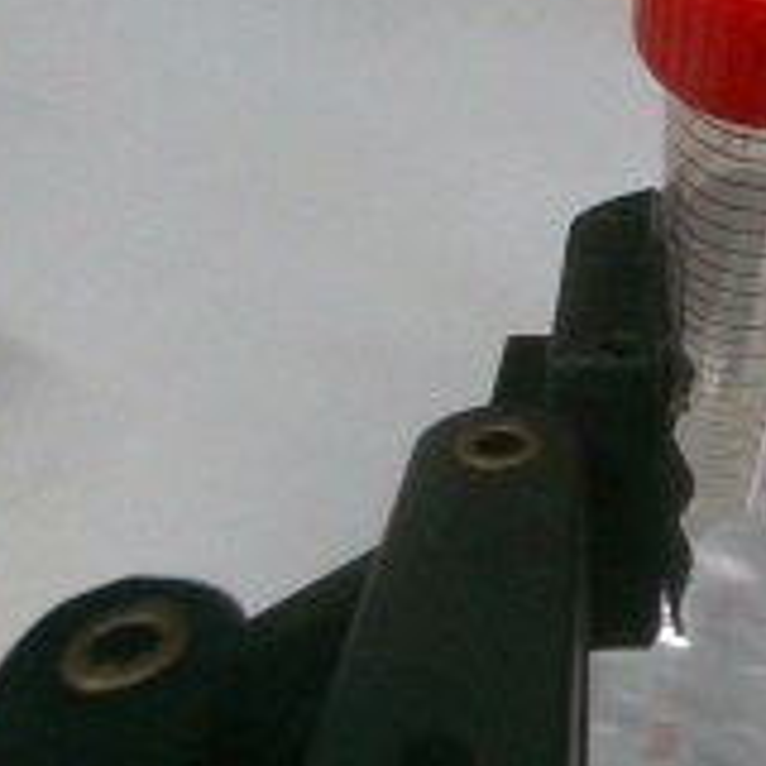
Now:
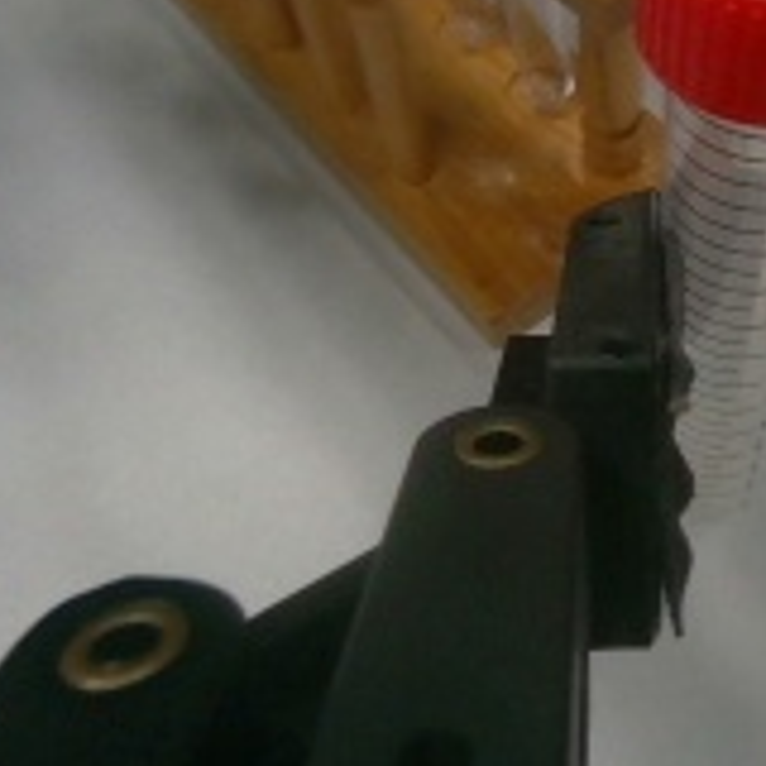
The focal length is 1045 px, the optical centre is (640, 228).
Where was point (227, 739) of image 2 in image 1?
on the gripper
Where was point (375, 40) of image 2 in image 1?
out of view
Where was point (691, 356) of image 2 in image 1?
on the gripper
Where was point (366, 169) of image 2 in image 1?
out of view
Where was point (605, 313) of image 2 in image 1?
on the gripper
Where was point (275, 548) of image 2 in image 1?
out of view
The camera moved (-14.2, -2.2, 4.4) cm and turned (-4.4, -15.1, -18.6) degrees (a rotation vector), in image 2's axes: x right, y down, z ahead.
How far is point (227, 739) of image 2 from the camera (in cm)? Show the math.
In image 1: it moves with the camera, so can't triangulate
Depth by eye ≈ 5.5 cm
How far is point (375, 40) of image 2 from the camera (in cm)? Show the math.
In image 1: out of view, so can't triangulate
Depth by eye ≈ 21.0 cm
